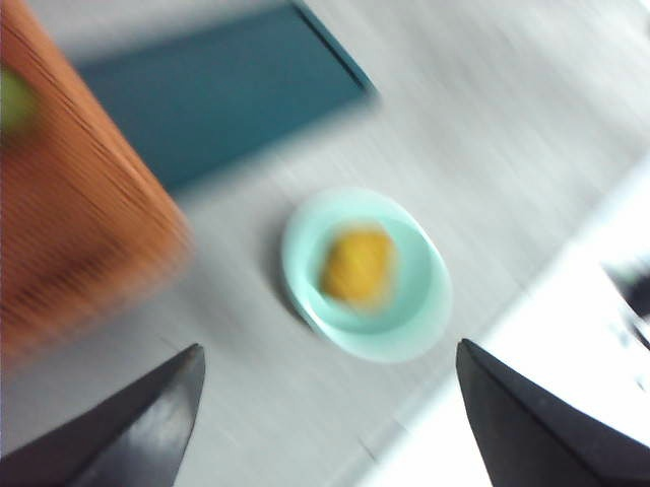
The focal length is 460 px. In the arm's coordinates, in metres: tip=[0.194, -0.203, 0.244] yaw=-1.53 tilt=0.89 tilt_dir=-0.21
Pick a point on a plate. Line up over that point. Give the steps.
Plate: pixel (222, 100)
Spot straight below the gripper: (237, 438)
Offset right in the image ≈ -0.040 m
Offset up in the image ≈ 0.273 m
Image right, in the arm's axes = (cos(yaw), sin(yaw)) = (cos(-1.53), sin(-1.53)) = (0.041, -0.999)
Image up, in the arm's axes = (-sin(yaw), cos(yaw)) = (0.999, 0.041)
Move = offset right × image right + offset up × image up = -0.040 × (0.041, -0.999) + 0.273 × (0.999, 0.041) = (0.271, 0.051) m
New position = tip + move = (0.194, -0.203) + (0.271, 0.051) = (0.465, -0.152) m
Length of the move = √(0.271² + 0.051²) = 0.276 m
Already lined up (within 0.02 m)? 0.276 ≥ 0.02, so no
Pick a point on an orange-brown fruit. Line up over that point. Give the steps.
Orange-brown fruit: pixel (356, 266)
Spot straight below the gripper: (237, 438)
Offset right in the image ≈ 0.070 m
Offset up in the image ≈ 0.112 m
Image right, in the arm's axes = (cos(yaw), sin(yaw)) = (cos(-1.53), sin(-1.53)) = (0.041, -0.999)
Image up, in the arm's axes = (-sin(yaw), cos(yaw)) = (0.999, 0.041)
Move = offset right × image right + offset up × image up = 0.070 × (0.041, -0.999) + 0.112 × (0.999, 0.041) = (0.115, -0.065) m
New position = tip + move = (0.194, -0.203) + (0.115, -0.065) = (0.309, -0.268) m
Length of the move = √(0.115² + (-0.065)²) = 0.132 m
Already lined up (within 0.02 m)? 0.132 ≥ 0.02, so no
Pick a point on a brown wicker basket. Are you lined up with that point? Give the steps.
Brown wicker basket: pixel (72, 203)
Spot straight below the gripper: (237, 438)
Offset right in the image ≈ -0.130 m
Offset up in the image ≈ 0.146 m
Image right, in the arm's axes = (cos(yaw), sin(yaw)) = (cos(-1.53), sin(-1.53)) = (0.041, -0.999)
Image up, in the arm's axes = (-sin(yaw), cos(yaw)) = (0.999, 0.041)
Move = offset right × image right + offset up × image up = -0.130 × (0.041, -0.999) + 0.146 × (0.999, 0.041) = (0.141, 0.136) m
New position = tip + move = (0.194, -0.203) + (0.141, 0.136) = (0.335, -0.067) m
Length of the move = √(0.141² + 0.136²) = 0.196 m
Lined up (within 0.02 m)? 0.196 ≥ 0.02, so no
